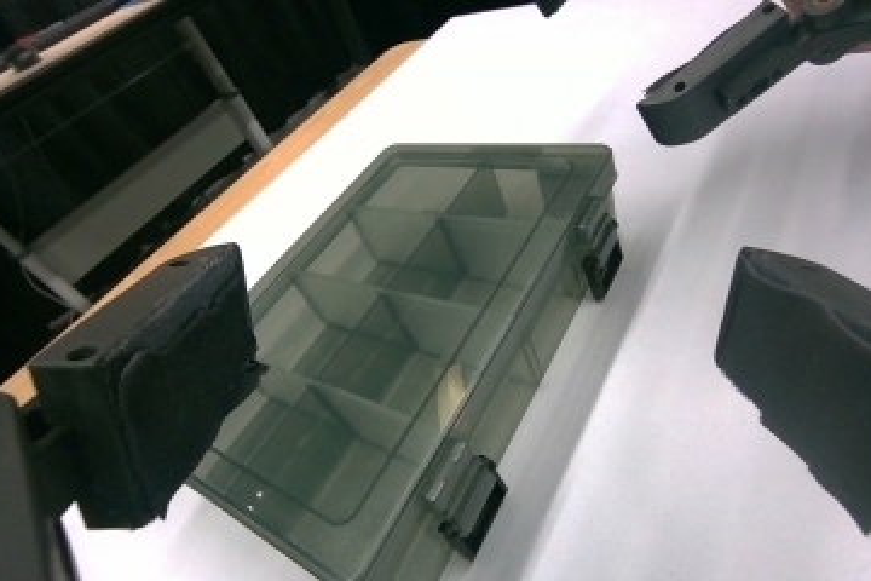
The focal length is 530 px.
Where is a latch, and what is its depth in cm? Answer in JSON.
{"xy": [468, 490], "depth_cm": 16.1}
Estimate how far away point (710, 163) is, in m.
0.270
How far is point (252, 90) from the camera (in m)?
1.797
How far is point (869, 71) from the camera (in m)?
0.277
